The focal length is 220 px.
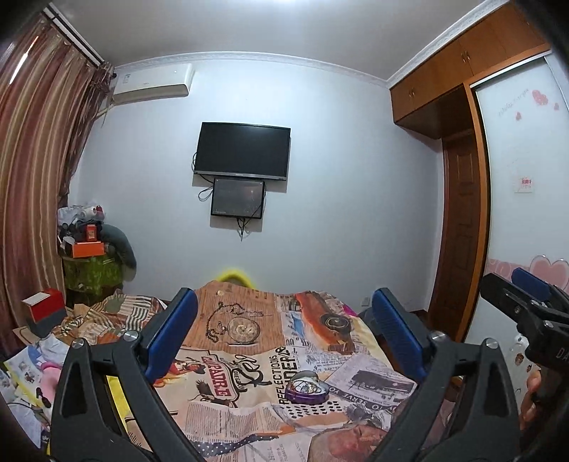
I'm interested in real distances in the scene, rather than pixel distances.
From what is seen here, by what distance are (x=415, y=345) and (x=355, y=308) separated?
6.752 ft

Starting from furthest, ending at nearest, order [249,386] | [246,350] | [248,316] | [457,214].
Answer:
[457,214]
[248,316]
[246,350]
[249,386]

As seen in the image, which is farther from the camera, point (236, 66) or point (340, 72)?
point (340, 72)

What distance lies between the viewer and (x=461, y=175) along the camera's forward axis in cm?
160.9

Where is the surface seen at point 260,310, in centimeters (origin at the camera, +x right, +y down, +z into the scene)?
(-10.7, 35.8, 91.9)

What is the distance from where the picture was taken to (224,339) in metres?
0.71

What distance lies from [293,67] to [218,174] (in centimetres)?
126.5

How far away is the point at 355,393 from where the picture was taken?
0.39m

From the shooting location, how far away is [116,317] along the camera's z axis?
826 mm

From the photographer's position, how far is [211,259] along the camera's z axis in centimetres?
166.9

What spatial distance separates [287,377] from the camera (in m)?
0.47

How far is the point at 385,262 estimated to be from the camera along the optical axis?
1.90 meters

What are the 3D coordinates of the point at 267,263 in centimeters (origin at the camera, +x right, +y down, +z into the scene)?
(-14.3, 27.5, 173.8)

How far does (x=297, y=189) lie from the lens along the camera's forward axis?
1734 millimetres

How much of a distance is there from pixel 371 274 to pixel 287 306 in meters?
1.15

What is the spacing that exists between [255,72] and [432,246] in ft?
8.20

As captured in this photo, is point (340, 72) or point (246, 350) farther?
point (340, 72)
